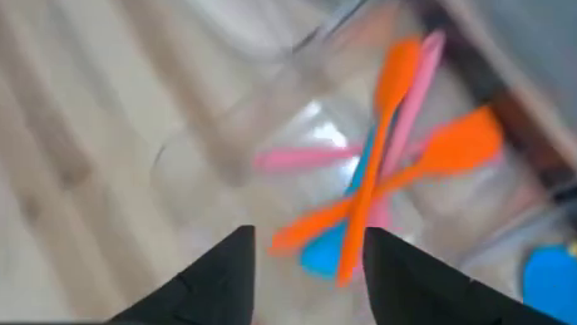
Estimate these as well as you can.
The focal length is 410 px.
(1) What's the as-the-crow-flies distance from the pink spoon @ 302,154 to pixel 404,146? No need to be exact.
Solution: 8cm
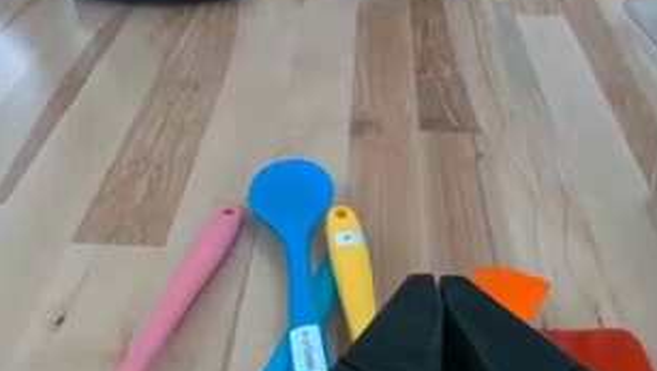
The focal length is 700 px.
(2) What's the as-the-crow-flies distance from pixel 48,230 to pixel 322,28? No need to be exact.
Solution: 27cm
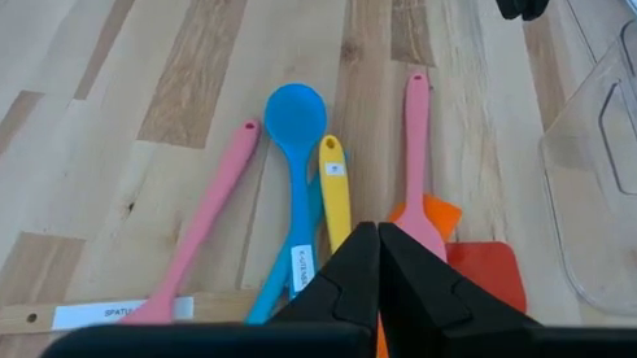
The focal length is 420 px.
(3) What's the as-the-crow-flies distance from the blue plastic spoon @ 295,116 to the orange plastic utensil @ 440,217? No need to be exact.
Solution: 12cm
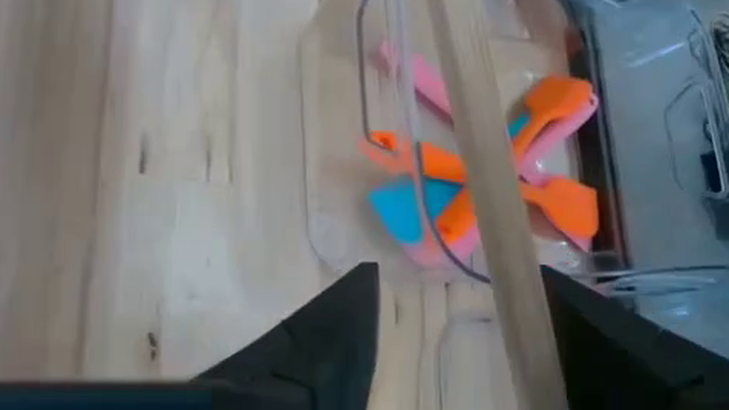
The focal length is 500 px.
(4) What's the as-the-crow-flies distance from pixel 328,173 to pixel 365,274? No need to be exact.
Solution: 17cm
